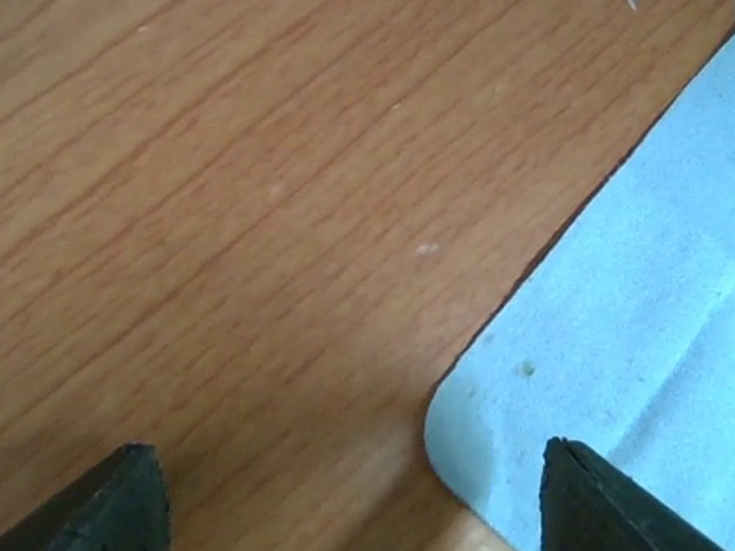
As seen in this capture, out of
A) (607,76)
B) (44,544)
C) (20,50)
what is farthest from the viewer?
(607,76)

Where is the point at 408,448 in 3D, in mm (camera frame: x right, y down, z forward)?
(6, 27, 109)

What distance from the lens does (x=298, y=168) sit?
10.6 cm

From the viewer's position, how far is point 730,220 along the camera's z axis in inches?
4.83

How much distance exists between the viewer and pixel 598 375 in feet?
0.38

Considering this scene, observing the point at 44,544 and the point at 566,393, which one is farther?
the point at 566,393

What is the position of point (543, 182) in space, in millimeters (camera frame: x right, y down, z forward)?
(29, -16, 115)

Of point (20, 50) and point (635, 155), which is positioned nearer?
point (20, 50)

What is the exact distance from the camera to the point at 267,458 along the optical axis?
0.339 ft

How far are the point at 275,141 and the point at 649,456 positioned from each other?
8.0 centimetres

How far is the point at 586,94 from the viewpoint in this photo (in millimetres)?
118

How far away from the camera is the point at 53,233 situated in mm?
97

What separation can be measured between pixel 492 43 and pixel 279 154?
4.1 centimetres

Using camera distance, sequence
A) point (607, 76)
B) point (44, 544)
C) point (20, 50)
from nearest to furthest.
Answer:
point (44, 544) < point (20, 50) < point (607, 76)

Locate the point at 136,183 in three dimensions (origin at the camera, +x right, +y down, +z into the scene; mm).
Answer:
(-34, -14, 100)

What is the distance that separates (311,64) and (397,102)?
0.050 ft

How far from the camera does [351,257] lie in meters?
0.11

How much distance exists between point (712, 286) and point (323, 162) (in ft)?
0.23

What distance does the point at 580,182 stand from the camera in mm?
117

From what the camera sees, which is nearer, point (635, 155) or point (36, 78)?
point (36, 78)

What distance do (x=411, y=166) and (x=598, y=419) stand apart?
0.169 ft

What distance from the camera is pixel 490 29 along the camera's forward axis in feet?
0.38
